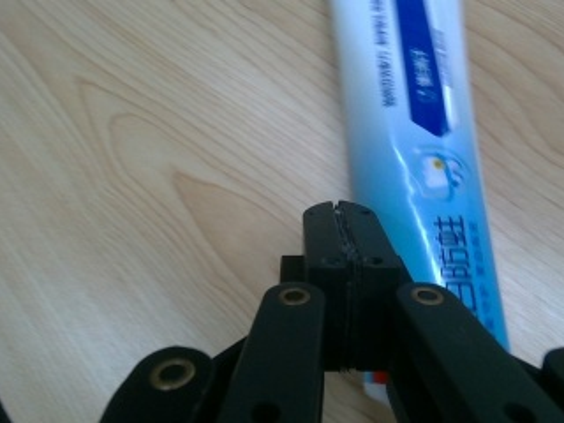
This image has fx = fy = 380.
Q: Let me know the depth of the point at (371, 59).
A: 12.5 cm.
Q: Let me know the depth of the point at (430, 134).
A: 11.4 cm.
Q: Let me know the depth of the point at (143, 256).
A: 14.8 cm.
